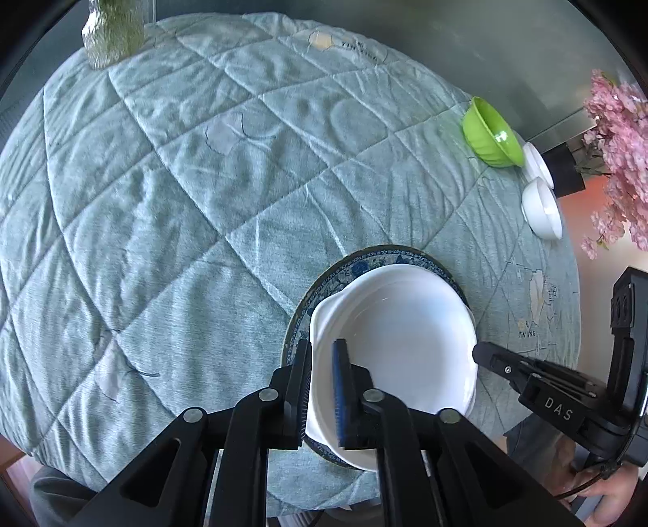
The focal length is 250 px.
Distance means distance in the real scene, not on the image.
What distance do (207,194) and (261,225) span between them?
47mm

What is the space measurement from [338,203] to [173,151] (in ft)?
0.466

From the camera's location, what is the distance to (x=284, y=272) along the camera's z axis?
16.8 cm

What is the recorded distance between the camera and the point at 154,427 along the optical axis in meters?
0.118

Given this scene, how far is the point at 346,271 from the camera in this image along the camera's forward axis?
0.154 m

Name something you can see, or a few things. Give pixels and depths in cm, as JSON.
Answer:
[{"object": "pale teal quilted cloth", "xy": [211, 170], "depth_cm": 15.9}]

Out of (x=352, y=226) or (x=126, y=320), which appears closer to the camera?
(x=126, y=320)

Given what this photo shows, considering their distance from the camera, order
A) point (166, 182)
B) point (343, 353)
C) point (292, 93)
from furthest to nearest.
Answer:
point (292, 93)
point (166, 182)
point (343, 353)

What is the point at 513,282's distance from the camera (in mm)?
260

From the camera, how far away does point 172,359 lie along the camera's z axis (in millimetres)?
133

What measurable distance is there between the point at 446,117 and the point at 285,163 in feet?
0.904

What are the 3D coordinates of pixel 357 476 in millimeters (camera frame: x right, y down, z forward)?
(28, 162, 159)

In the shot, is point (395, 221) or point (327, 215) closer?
point (327, 215)

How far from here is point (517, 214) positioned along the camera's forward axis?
295 mm

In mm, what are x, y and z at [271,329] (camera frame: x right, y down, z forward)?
(-35, 32, 159)

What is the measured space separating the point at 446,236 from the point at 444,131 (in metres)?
0.169

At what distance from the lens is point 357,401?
74 millimetres

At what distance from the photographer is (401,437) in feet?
0.175
